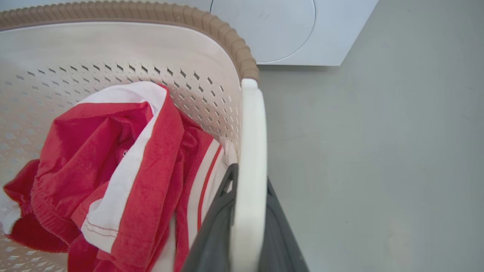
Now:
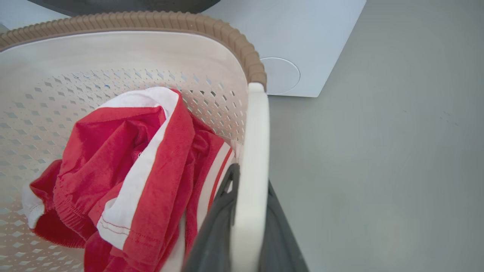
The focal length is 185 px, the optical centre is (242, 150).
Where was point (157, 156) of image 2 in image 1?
moved
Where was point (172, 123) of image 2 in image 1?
moved
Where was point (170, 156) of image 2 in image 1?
moved
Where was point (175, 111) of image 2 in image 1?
moved
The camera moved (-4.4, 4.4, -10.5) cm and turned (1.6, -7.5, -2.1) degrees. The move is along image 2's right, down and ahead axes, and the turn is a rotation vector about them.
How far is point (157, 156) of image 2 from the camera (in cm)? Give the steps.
In image 1: it moved, so can't triangulate
Estimated depth: about 13.6 cm
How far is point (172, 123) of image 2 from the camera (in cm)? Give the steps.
In image 1: it moved, so can't triangulate
Estimated depth: about 14.7 cm
